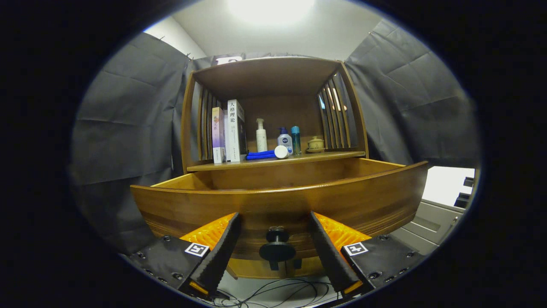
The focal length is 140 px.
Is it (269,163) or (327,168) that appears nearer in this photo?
(269,163)

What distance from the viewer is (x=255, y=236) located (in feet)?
0.481

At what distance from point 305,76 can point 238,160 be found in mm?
478

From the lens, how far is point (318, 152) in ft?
1.993

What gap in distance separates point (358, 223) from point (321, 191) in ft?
0.285

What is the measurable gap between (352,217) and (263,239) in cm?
11.6

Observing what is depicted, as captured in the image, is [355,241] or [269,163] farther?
[269,163]

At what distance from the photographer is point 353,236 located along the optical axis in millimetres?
81

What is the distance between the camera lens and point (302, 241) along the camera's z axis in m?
0.147

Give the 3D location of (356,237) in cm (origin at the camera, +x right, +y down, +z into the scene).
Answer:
(6.1, 6.9, 7.9)

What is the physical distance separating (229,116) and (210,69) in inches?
9.05

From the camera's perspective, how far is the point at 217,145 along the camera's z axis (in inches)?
18.69

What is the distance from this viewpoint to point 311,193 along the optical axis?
0.459 ft

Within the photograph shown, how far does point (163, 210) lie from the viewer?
0.483 feet

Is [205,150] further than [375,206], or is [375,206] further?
[205,150]

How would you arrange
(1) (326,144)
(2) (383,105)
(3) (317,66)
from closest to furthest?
(3) (317,66), (1) (326,144), (2) (383,105)

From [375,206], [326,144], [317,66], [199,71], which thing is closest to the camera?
[375,206]

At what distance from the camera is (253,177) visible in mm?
436

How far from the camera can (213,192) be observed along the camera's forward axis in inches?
5.58

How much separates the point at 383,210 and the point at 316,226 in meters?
0.120

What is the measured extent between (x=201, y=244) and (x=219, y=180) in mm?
393

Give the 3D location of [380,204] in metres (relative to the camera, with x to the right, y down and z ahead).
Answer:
(0.141, 0.069, 0.142)

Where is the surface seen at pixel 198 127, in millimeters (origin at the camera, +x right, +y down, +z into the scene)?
(-282, -134, 434)
